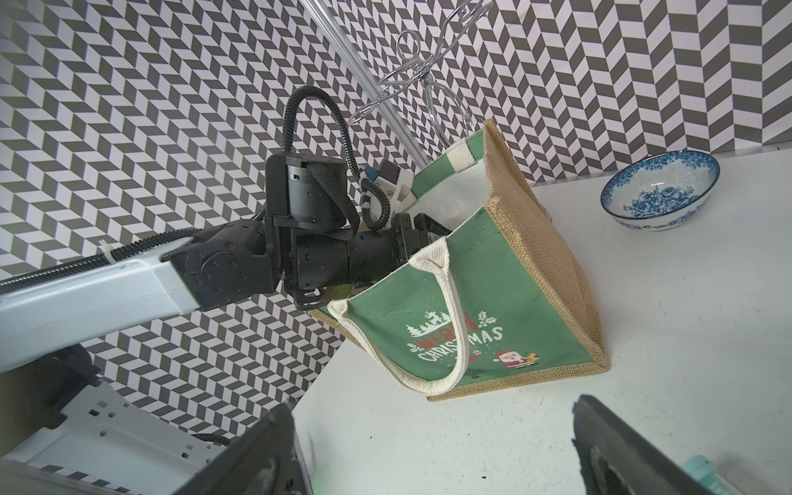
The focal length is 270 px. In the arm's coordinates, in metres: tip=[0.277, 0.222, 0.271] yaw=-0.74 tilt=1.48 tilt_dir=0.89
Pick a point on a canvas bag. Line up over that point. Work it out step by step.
Canvas bag: at (482, 318)
Where the gripper would land: below the image
Error right in the image: about -0.006 m
Error up in the image: about 0.152 m
Image right, in the arm's axes = (cos(yaw), sin(yaw)) = (cos(-0.74), sin(-0.74)) = (0.738, -0.674)
Image up, in the arm's axes = (-sin(yaw), cos(yaw)) = (0.674, 0.738)
Move = error right * image right + error up * image up = -0.006 * (0.738, -0.674) + 0.152 * (0.674, 0.738) = (0.098, 0.116) m
Goal = tip + move = (0.277, 0.222) + (0.098, 0.116) = (0.375, 0.338) m
Length of the move = sqrt(0.098^2 + 0.116^2) = 0.152 m
Already lined up (within 0.02 m)? 0.152 >= 0.02, so no
